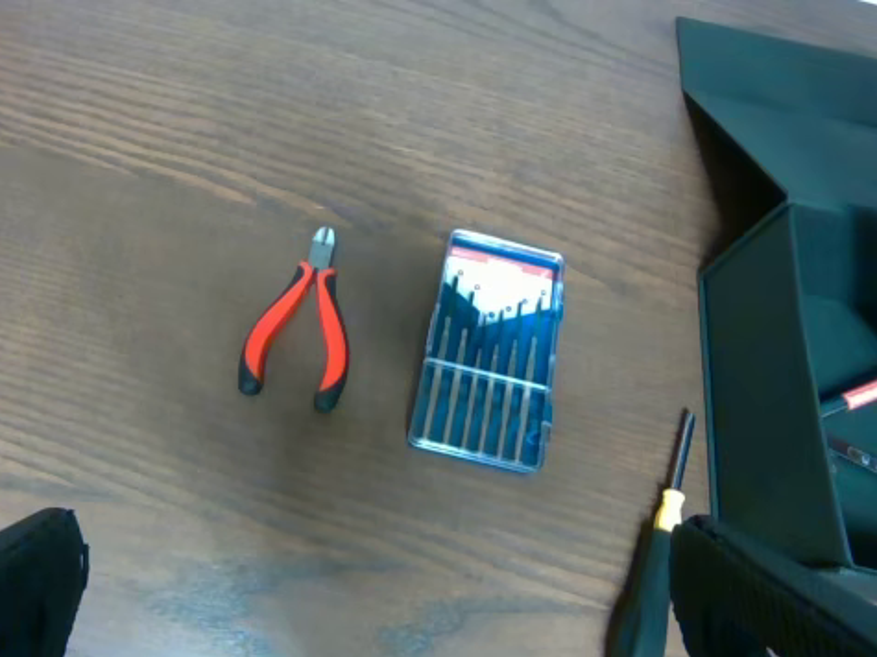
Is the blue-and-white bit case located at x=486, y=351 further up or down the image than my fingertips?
up

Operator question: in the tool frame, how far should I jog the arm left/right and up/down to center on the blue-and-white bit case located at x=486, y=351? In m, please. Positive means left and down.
(-0.060, 0.083)

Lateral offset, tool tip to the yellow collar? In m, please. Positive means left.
-0.153

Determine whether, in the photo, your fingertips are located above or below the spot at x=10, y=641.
above

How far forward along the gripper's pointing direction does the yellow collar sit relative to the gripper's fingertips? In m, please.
0.170

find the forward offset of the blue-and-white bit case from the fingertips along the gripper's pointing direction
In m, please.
0.223

